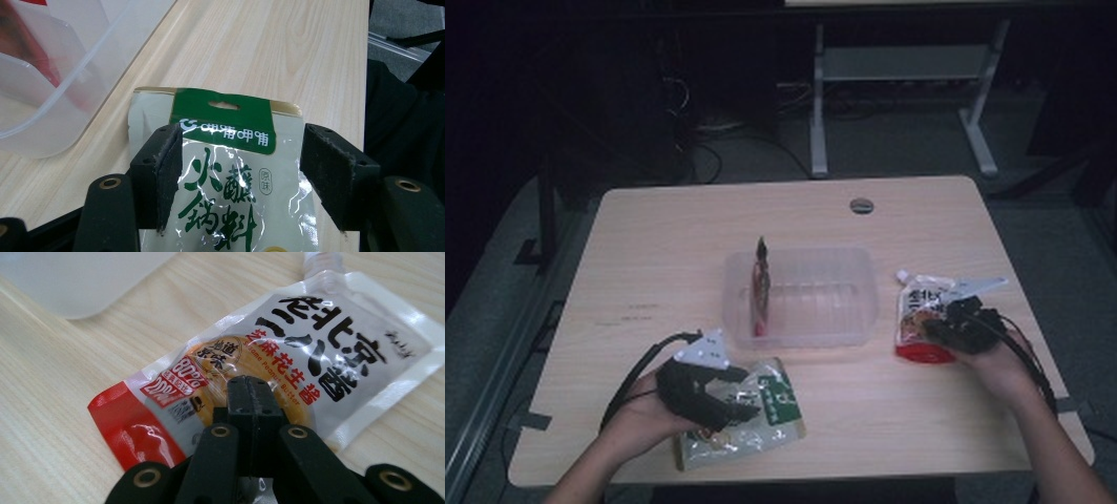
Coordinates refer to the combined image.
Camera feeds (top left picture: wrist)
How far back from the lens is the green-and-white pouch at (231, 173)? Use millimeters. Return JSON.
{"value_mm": 141}
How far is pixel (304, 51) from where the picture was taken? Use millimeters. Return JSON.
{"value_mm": 213}
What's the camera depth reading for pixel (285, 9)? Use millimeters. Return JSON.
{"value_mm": 233}
